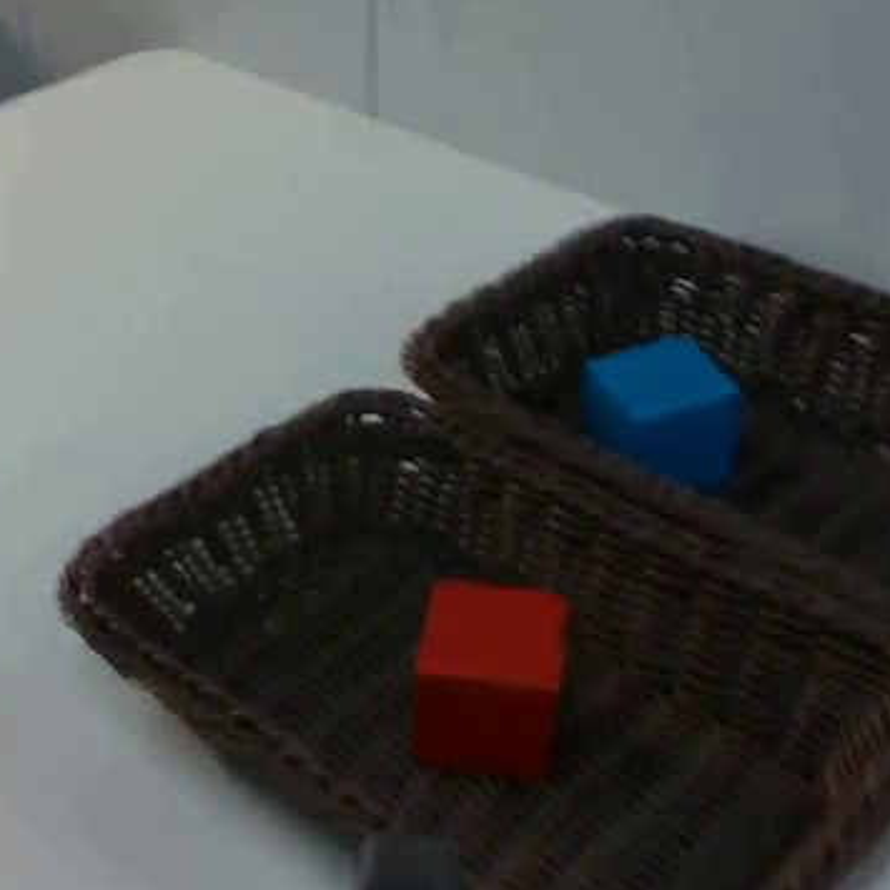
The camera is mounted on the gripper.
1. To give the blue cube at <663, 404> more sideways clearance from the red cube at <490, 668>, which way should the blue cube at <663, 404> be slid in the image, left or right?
right
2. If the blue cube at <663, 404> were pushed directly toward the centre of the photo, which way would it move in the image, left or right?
left
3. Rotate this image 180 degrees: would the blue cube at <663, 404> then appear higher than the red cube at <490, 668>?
no
